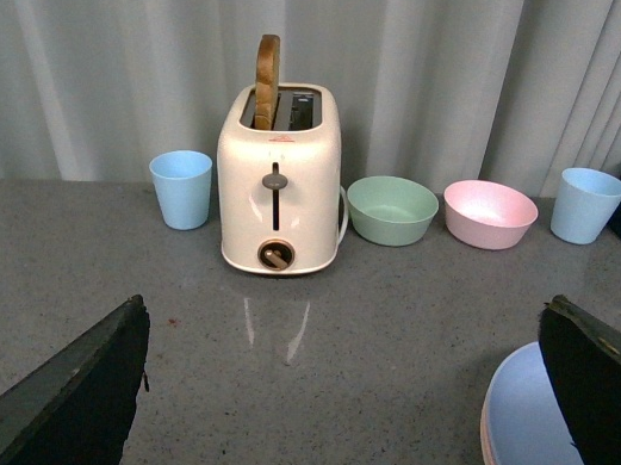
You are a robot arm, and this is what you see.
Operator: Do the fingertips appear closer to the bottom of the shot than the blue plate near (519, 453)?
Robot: no
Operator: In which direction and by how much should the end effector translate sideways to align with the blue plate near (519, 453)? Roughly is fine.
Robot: 158 mm to the right
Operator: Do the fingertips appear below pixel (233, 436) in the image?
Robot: no
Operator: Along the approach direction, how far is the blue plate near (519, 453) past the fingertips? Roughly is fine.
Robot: 141 mm
